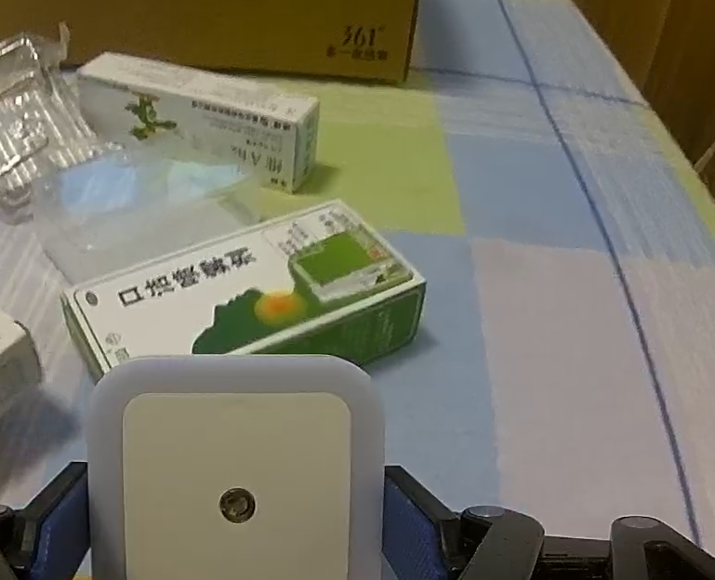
Please determine how far apart the desk located at (x=562, y=189) and pixel (x=456, y=440) are. Answer: Just about 0.180 m.
Please determine how far apart pixel (x=275, y=201) and pixel (x=403, y=74) are. Answer: Just about 0.147 m.
Please determine how far apart pixel (x=153, y=5) and pixel (x=259, y=312) are. Answer: Just about 0.246 m.
